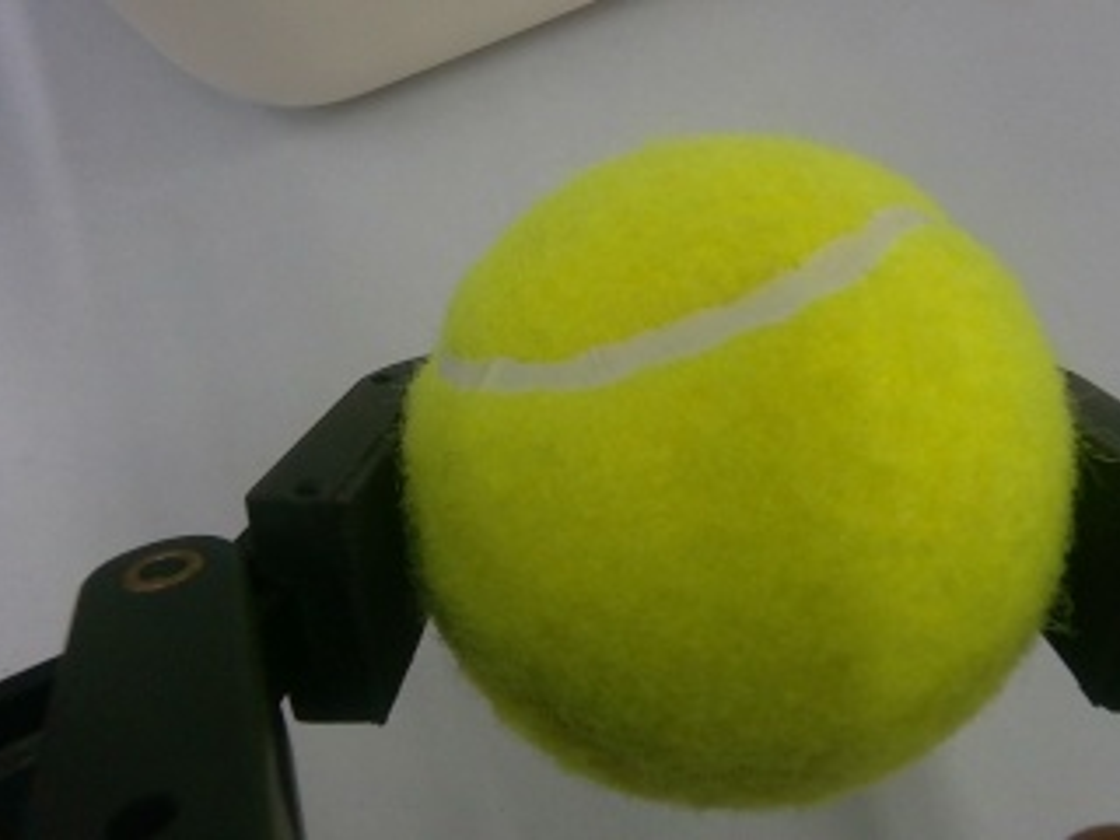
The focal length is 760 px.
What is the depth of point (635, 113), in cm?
16.8
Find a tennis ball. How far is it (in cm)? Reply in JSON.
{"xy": [743, 470], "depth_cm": 6.1}
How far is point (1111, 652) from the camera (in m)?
0.08
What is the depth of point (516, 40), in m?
0.17
